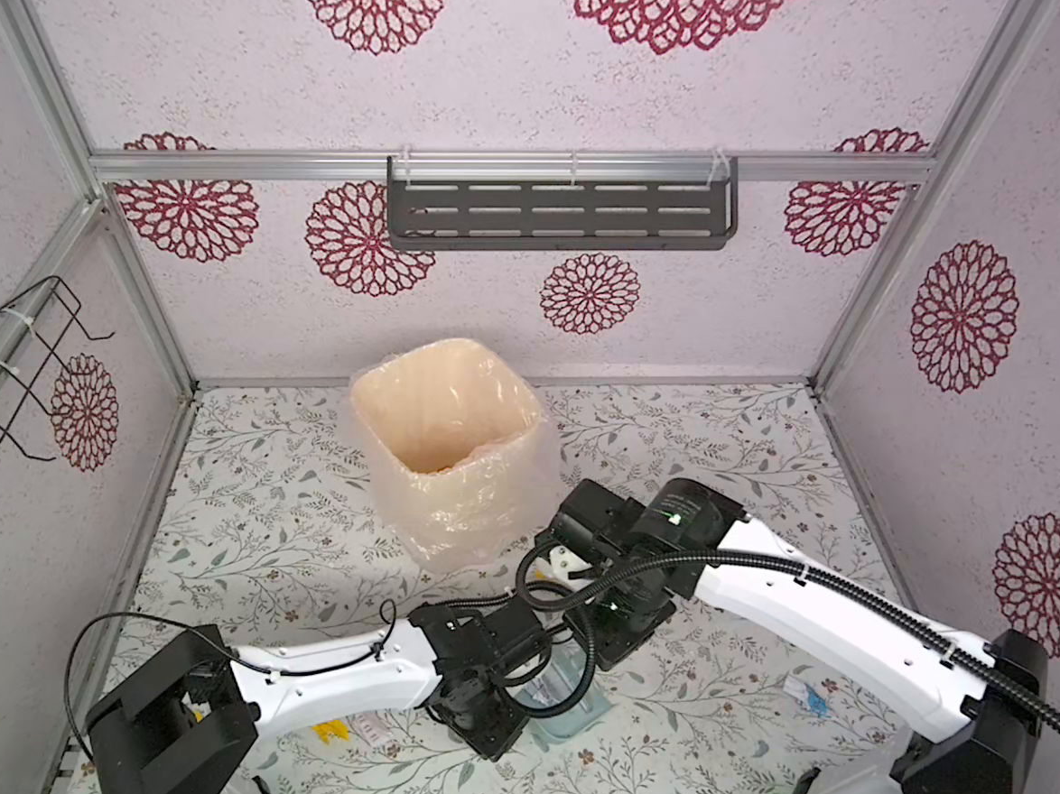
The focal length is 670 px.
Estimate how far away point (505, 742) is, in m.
0.71
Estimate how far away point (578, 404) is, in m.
1.21
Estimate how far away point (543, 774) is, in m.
0.82
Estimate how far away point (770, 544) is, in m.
0.49
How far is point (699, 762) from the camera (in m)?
0.83
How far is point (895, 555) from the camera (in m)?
1.07
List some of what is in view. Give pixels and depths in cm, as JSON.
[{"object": "blue white scrap", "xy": [801, 690], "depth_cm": 86.9}]
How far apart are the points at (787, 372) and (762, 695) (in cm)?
64.9
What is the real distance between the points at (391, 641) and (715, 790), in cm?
50.4
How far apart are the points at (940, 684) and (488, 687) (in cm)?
40.1
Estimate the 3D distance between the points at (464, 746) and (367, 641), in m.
0.37
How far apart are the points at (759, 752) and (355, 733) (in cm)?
50.7
